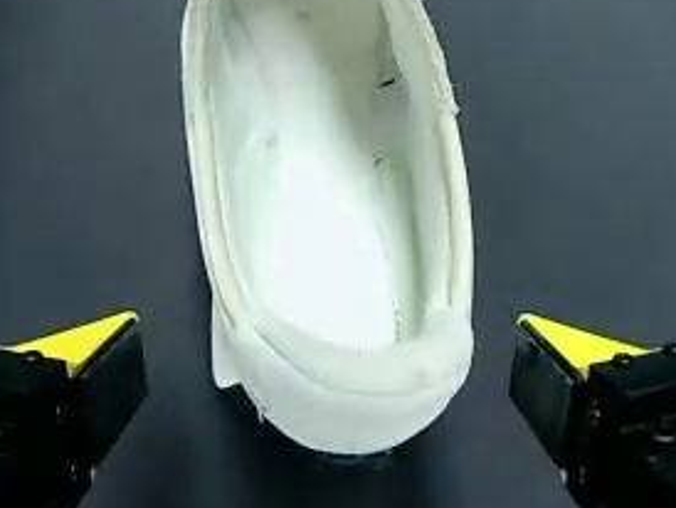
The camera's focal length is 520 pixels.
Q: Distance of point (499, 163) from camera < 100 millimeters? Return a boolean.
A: false
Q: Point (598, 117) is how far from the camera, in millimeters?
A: 239 millimeters
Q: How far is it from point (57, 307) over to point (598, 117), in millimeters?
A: 278 millimeters
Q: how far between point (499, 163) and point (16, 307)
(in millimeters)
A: 233 millimeters
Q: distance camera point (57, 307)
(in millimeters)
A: 207 millimeters
